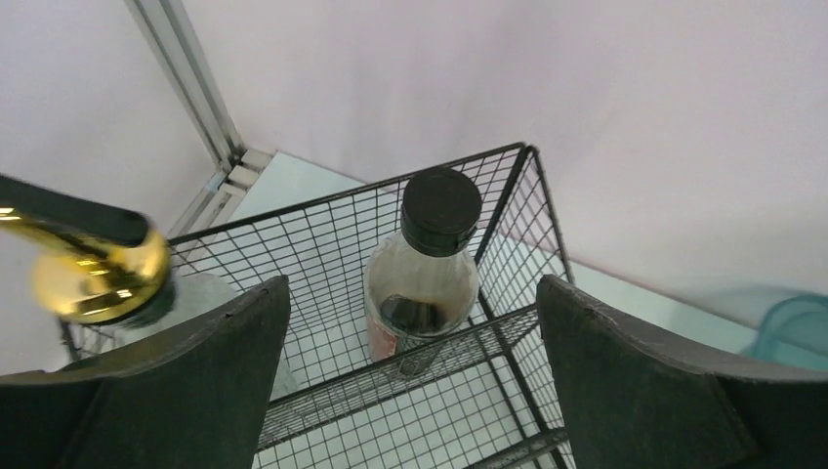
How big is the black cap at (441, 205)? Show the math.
True size ≈ 3.6 cm
Opposite edges: (435, 256), (446, 168)
Size in pixels = sqrt((446 - 435)^2 + (256 - 168)^2) = 89 px
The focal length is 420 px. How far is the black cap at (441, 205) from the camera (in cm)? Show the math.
Depth = focal length * true size / size in pixels = 420 * 3.6 / 89 = 17.0 cm
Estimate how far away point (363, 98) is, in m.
0.394
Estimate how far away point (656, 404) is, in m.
0.075
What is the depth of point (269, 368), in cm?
12.7
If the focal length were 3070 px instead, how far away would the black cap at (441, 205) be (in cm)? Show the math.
Depth = focal length * true size / size in pixels = 3070 * 3.6 / 89 = 124.2 cm
